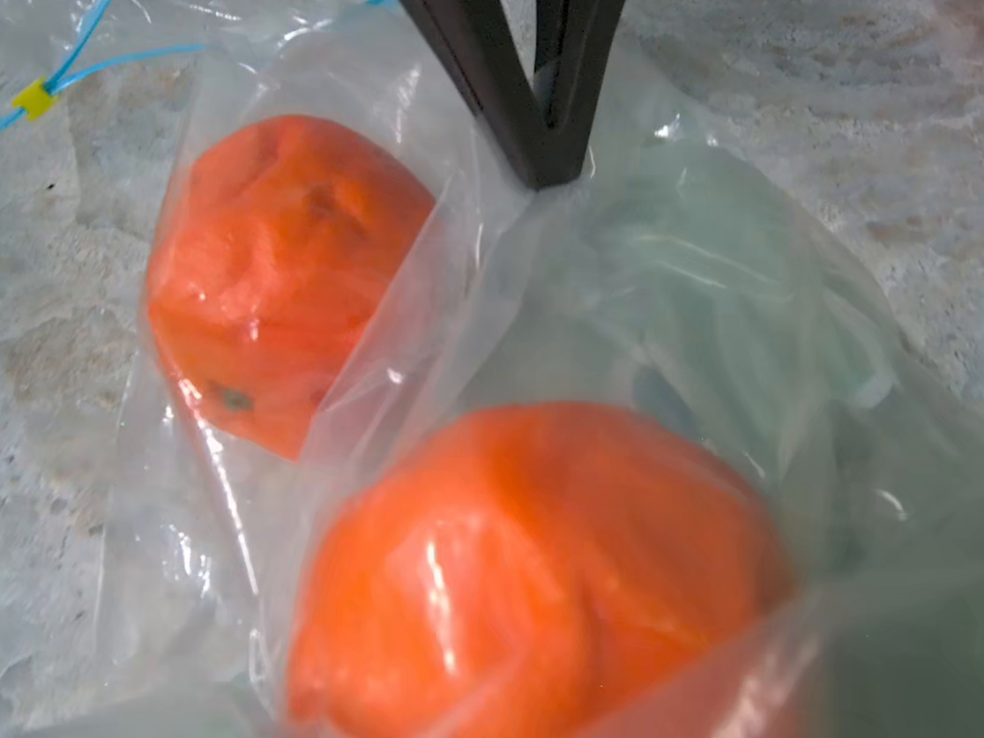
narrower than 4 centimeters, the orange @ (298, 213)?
no
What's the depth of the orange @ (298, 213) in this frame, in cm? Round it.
Approximately 15 centimeters.
